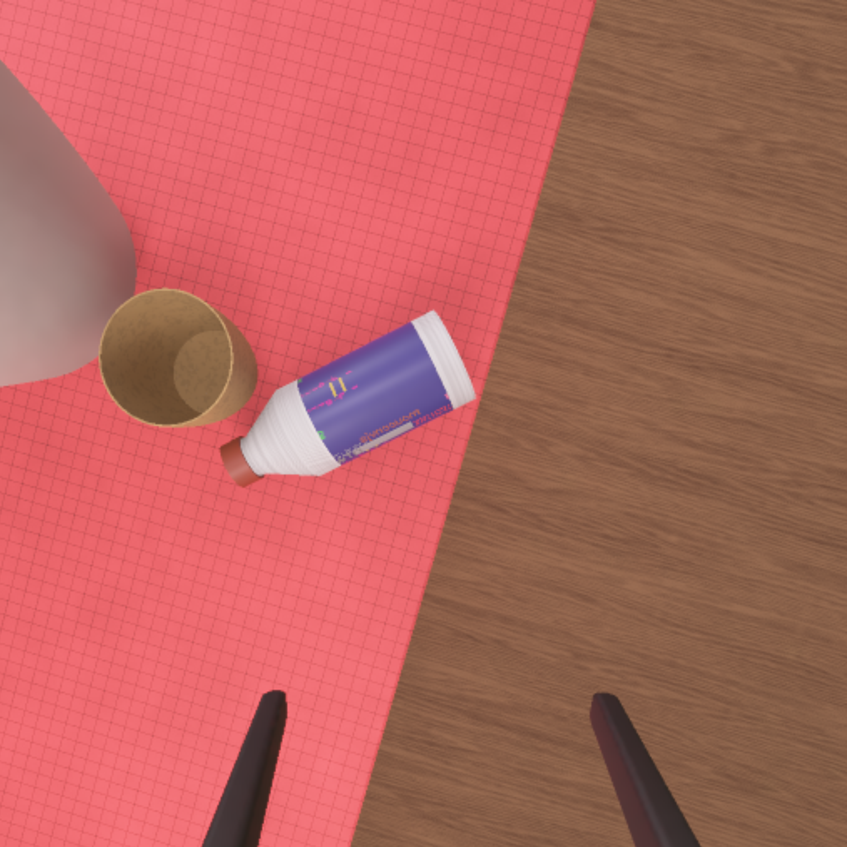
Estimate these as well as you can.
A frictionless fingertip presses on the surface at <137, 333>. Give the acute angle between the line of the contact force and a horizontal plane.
4°
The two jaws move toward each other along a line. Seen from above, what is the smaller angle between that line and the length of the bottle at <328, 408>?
27°
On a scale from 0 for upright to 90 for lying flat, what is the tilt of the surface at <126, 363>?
3°
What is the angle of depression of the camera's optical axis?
88°
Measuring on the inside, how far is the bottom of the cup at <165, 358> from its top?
71 millimetres
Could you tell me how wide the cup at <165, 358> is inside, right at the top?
74 millimetres
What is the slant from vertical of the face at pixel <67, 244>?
8°
